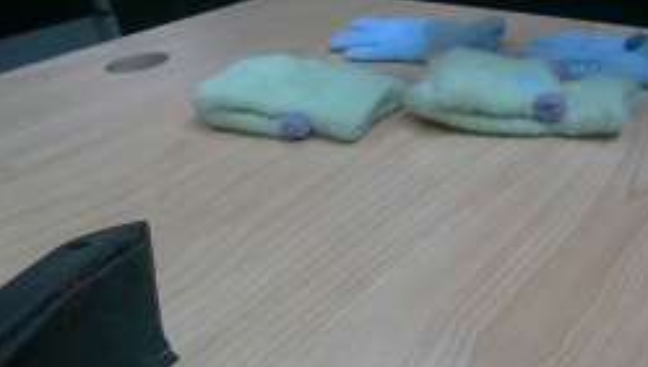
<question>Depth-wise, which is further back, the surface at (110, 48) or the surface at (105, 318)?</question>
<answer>The surface at (110, 48)</answer>
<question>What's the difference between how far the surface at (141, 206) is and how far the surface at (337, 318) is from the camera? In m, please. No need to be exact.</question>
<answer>0.08 metres</answer>
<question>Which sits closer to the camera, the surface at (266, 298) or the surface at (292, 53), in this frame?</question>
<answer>The surface at (266, 298)</answer>
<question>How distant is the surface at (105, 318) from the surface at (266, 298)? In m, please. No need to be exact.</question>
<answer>0.12 metres</answer>
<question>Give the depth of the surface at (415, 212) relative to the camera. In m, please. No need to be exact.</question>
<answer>0.24 metres</answer>
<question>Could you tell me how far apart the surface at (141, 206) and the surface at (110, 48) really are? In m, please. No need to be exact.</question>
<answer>0.30 metres</answer>
